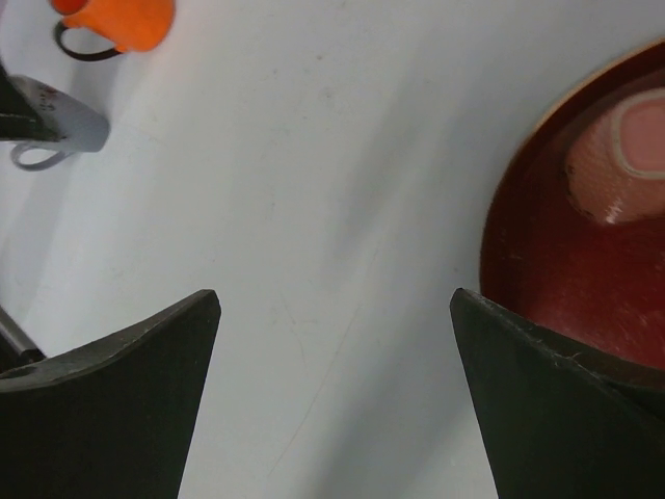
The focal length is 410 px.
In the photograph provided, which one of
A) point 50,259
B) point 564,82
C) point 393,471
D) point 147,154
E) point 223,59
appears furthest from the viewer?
point 50,259

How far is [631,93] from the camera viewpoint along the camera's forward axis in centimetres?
26.6

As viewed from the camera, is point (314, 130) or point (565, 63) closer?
point (565, 63)

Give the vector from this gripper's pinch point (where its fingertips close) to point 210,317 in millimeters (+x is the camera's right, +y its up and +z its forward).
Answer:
(-43, -6, -9)

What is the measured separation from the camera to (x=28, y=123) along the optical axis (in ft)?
1.27

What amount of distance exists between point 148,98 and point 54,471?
18.35 inches

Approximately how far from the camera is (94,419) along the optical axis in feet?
0.24

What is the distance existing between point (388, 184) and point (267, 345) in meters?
0.18

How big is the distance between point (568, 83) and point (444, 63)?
92 millimetres

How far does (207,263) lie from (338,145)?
0.18 meters

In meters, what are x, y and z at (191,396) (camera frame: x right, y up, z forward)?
(-0.044, -0.044, 0.123)

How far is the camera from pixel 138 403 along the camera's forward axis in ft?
0.30

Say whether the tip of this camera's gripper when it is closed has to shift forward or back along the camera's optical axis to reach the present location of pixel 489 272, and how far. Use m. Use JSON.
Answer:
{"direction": "forward", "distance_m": 0.136}

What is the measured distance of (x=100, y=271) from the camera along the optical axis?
47.2 centimetres

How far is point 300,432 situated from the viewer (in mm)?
359

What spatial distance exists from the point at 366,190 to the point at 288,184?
7.7 cm

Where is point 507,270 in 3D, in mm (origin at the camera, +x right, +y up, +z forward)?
(122, -13, 290)

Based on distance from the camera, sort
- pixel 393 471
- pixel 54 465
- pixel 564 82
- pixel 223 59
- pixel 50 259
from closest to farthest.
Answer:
pixel 54 465 → pixel 564 82 → pixel 393 471 → pixel 223 59 → pixel 50 259

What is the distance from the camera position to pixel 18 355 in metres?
0.52

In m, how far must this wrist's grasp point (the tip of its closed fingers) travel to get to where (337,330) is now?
0.20

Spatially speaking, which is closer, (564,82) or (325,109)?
(564,82)

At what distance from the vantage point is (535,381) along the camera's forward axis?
8.7cm

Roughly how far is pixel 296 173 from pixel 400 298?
0.482 ft

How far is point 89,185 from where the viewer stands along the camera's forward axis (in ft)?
1.59

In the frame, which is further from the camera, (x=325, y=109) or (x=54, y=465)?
(x=325, y=109)

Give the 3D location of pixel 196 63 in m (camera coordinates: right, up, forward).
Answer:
(-0.148, 0.198, 0.424)

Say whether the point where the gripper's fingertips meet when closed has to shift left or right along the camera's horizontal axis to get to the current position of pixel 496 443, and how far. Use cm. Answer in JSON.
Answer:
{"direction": "right", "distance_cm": 4.5}
